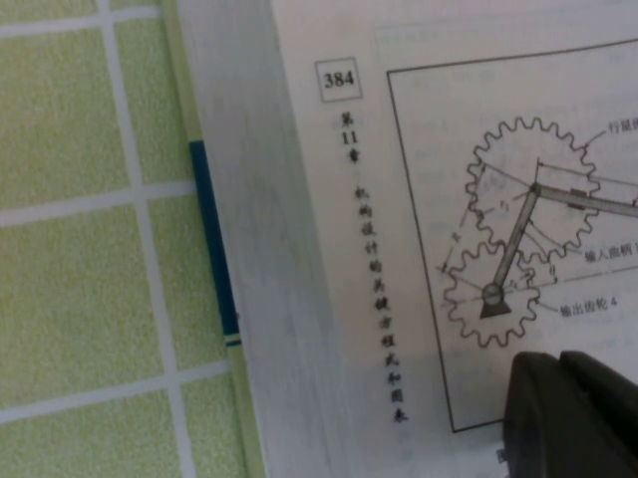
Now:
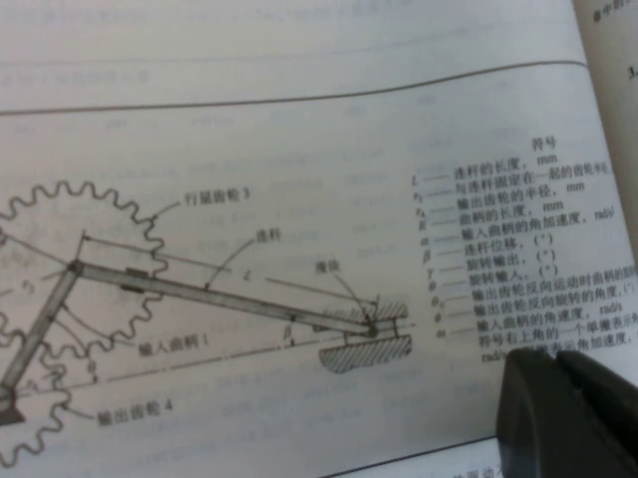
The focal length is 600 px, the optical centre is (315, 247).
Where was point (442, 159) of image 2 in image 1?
out of view
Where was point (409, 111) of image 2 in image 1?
out of view
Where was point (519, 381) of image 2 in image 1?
on the gripper
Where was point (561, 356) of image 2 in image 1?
on the gripper
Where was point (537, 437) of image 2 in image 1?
on the gripper
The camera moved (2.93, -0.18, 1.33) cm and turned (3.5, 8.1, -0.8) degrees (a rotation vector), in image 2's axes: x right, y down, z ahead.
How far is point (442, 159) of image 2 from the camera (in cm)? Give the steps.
Match in image 1: out of view, so can't triangulate
Depth: about 11.7 cm
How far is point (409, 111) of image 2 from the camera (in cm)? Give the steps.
Match in image 1: out of view, so can't triangulate
Depth: about 11.6 cm
